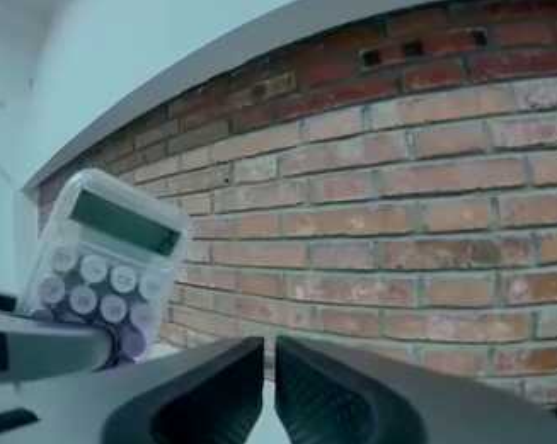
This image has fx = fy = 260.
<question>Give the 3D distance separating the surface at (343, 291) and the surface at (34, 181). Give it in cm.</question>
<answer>188.5 centimetres or so.</answer>
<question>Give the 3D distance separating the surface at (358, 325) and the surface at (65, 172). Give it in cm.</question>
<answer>153.6 centimetres or so.</answer>
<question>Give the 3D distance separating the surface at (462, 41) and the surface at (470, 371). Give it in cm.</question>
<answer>52.9 centimetres or so.</answer>
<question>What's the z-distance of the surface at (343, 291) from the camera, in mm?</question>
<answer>426 millimetres or so.</answer>
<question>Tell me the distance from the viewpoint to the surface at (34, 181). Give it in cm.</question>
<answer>About 124.4 centimetres.</answer>
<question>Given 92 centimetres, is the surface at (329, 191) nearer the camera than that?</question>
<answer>Yes.</answer>
